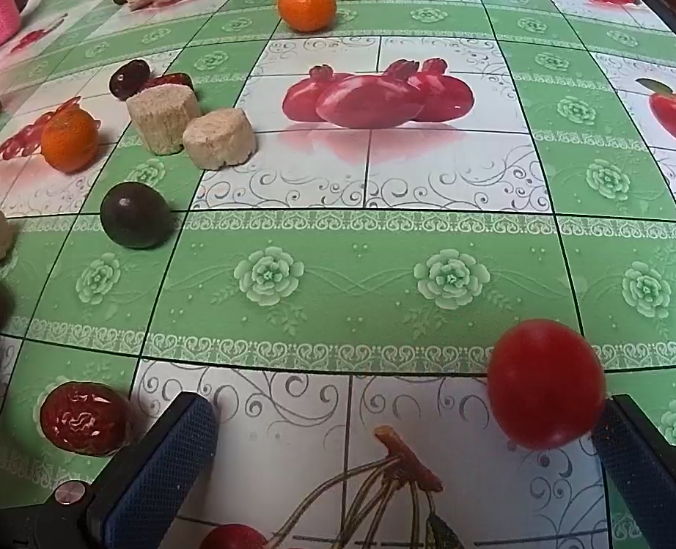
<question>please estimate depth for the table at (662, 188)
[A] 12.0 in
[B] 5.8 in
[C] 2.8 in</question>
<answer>[B]</answer>
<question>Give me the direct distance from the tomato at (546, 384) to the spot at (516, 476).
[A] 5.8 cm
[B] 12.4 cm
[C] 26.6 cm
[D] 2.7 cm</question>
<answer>[D]</answer>
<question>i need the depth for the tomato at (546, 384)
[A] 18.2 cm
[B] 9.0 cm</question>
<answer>[B]</answer>
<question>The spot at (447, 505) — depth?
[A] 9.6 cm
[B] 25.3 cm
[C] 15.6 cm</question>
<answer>[A]</answer>
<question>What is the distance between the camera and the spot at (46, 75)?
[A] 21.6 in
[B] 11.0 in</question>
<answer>[B]</answer>
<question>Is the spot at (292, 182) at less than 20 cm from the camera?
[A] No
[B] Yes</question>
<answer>[B]</answer>
